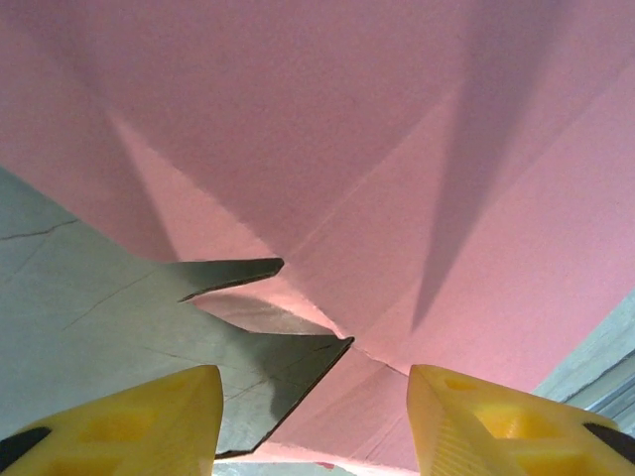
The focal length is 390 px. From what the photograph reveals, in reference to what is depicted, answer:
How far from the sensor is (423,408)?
0.083 meters

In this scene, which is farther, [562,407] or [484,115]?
[484,115]

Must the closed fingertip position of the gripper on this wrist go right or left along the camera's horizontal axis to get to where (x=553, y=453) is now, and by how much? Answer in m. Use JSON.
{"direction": "right", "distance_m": 0.035}

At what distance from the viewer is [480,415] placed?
7.0cm

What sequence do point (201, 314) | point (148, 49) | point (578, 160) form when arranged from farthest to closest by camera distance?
point (578, 160) → point (201, 314) → point (148, 49)

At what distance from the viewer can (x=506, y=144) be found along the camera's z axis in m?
0.110

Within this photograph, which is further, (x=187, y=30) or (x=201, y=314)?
(x=201, y=314)

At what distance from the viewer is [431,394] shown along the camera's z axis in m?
0.078

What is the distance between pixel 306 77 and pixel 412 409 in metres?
0.079

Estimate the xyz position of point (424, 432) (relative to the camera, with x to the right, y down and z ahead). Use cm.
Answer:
(2.4, 4.1, 8.2)

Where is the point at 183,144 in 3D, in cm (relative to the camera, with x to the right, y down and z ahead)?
(-2.6, -1.9, 7.8)

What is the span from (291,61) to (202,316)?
2.53 inches

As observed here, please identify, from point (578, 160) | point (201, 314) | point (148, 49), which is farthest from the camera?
point (578, 160)

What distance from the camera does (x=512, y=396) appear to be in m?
0.073

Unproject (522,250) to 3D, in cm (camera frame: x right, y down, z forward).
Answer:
(7.2, 0.4, 13.2)

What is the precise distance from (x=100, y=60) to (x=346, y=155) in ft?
0.173

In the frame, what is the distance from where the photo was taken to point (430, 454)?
7.9 cm

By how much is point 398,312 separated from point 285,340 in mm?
36

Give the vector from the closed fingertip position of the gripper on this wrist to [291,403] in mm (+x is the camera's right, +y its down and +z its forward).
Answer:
(-8, 19, 36)

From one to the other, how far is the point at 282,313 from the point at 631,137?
131 millimetres

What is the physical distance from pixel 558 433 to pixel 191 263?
0.257 feet

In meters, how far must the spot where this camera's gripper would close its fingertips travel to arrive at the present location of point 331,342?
0.031

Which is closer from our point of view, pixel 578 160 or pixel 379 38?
pixel 379 38

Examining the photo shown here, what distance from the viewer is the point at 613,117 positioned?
0.404ft

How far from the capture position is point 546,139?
0.379 ft

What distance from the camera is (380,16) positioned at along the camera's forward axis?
82 millimetres

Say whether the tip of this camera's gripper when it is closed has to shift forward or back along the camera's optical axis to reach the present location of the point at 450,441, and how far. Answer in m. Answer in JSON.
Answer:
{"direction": "back", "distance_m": 0.025}
